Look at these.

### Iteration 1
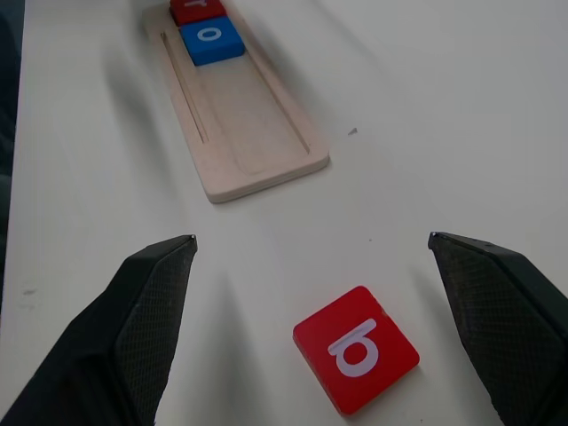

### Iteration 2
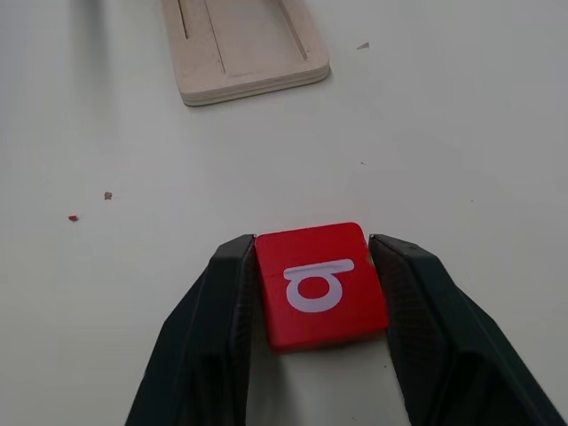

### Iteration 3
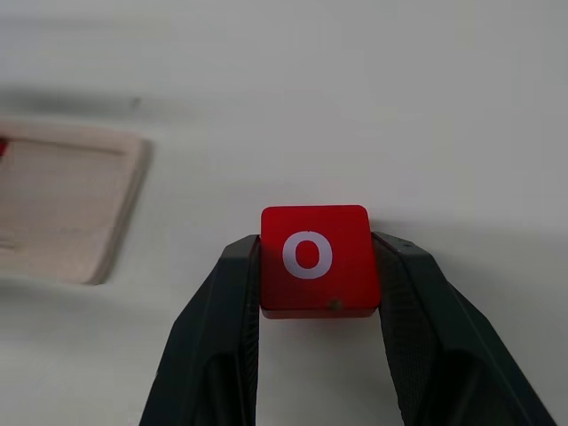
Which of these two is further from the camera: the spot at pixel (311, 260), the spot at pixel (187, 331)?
the spot at pixel (311, 260)
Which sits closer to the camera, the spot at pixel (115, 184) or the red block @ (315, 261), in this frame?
the red block @ (315, 261)
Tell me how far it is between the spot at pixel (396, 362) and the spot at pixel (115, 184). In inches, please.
around 4.9 inches
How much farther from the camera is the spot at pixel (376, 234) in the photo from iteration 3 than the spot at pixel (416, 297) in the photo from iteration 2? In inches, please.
1.1 inches
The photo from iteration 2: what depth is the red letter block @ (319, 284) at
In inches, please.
around 3.5 inches
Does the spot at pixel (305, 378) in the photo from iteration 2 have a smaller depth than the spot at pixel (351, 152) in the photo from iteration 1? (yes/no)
yes
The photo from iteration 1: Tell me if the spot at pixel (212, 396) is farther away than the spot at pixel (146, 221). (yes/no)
no
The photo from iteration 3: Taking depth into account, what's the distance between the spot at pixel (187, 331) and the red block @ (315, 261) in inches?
around 1.6 inches
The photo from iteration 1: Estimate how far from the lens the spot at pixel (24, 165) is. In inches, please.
around 7.0 inches
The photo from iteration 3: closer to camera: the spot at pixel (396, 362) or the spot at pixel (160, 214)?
the spot at pixel (396, 362)
